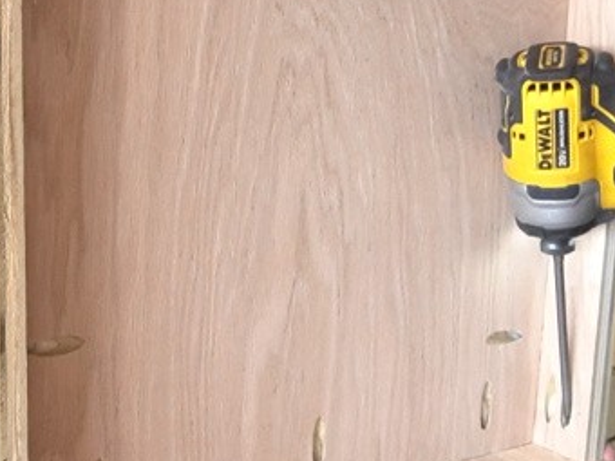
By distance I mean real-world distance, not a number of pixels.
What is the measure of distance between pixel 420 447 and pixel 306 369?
16 cm

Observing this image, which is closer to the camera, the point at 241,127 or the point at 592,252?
the point at 241,127

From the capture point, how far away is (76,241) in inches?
26.7

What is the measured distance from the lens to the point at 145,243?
714mm

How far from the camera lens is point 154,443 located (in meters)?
0.75

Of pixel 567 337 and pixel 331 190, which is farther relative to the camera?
pixel 567 337

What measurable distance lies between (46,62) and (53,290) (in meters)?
0.15

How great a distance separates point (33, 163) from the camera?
2.12 ft

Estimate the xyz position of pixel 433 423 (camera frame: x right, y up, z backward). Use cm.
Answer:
(11, -17, -92)

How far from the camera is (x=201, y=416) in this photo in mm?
769

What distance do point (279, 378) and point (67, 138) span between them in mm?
260

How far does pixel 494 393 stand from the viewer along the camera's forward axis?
957 millimetres

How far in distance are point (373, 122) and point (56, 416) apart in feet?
1.07

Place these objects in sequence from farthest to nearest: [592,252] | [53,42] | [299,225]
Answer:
1. [592,252]
2. [299,225]
3. [53,42]

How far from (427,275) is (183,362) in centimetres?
24

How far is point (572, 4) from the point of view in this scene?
3.07 ft

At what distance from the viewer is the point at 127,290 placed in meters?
0.71

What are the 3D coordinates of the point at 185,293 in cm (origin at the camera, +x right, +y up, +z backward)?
(-9, -4, -74)

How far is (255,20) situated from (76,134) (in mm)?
158

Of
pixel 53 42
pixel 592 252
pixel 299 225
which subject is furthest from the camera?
pixel 592 252

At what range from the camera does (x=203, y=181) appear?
28.9 inches

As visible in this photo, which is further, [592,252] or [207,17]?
[592,252]

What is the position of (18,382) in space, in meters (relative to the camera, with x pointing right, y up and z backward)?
(-0.17, -0.09, -0.62)
